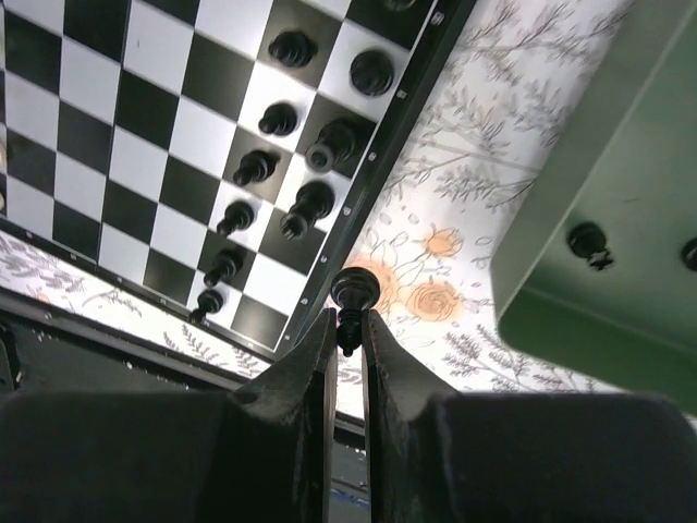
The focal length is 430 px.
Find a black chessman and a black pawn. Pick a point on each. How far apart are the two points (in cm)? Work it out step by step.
Black chessman: pixel (313, 206), depth ≈ 20.4 cm
Black pawn: pixel (279, 120), depth ≈ 19.5 cm
Offset in the image plane ≈ 4.1 cm
Depth offset = 20.4 - 19.5 = 0.9 cm
Distance = √(offset in the image plane² + depth offset²) = √(4.1² + 0.9²) = 4.2 cm
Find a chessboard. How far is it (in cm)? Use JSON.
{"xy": [202, 147], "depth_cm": 22.0}
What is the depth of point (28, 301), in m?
0.327
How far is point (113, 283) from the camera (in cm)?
27.8
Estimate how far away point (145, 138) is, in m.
0.224
